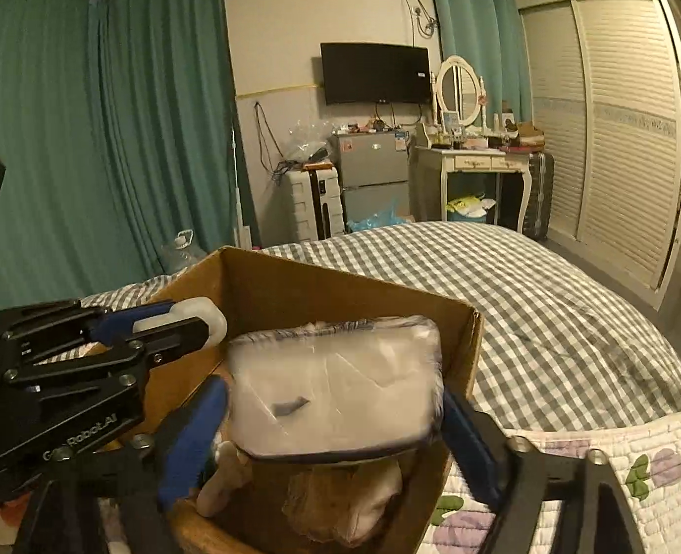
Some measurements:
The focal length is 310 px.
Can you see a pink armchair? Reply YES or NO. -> NO
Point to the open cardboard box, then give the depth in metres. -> (312, 287), 0.23 m
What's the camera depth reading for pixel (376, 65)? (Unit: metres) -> 1.58 m
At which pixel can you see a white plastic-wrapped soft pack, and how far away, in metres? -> (334, 393), 0.11 m
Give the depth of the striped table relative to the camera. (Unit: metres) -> striped table not visible
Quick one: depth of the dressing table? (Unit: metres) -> 1.63 m
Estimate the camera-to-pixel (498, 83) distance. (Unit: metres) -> 1.73 m
